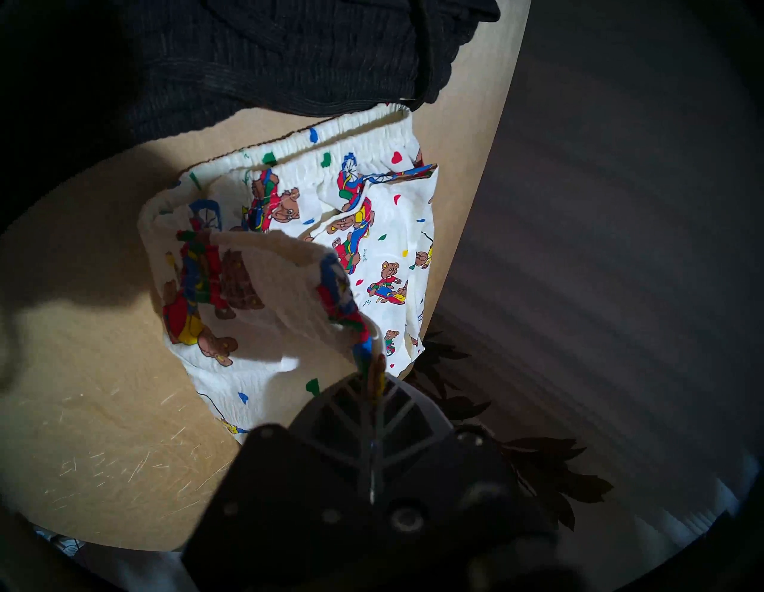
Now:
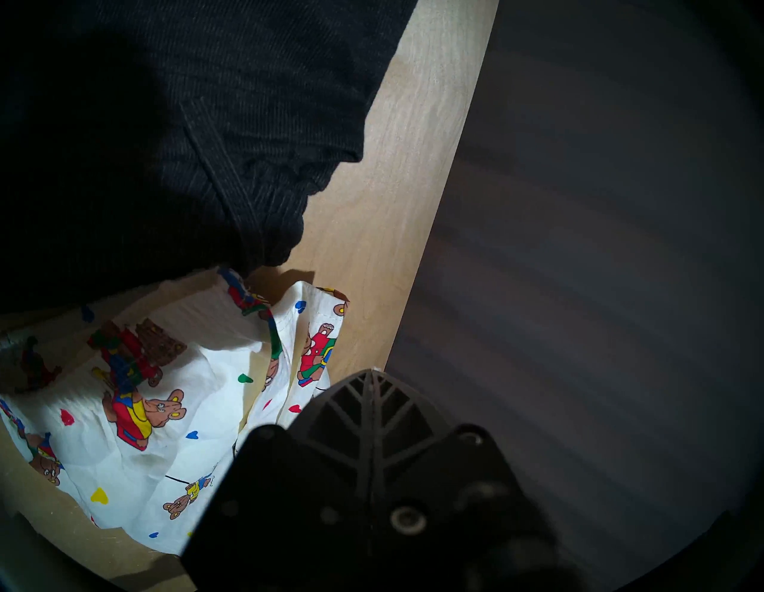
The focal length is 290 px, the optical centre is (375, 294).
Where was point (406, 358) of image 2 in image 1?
hidden
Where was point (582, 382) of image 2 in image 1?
[623, 260]
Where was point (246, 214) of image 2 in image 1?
[434, 51]
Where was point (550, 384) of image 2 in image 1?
[593, 265]
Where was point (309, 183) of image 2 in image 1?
[463, 35]
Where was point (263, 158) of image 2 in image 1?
[443, 14]
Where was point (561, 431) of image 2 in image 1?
[603, 309]
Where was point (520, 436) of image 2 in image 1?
[564, 318]
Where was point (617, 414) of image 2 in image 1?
[656, 290]
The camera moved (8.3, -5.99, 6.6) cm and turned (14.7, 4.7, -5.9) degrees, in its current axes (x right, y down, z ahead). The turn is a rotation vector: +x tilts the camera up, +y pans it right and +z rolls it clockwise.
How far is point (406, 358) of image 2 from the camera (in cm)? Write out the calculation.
Match in image 1: hidden, so can't triangulate
Depth by eye ≈ 109.7 cm
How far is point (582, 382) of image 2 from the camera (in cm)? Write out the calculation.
Match in image 1: (623, 260)
Lens distortion: too large to triangulate
Depth by eye ≈ 66.6 cm
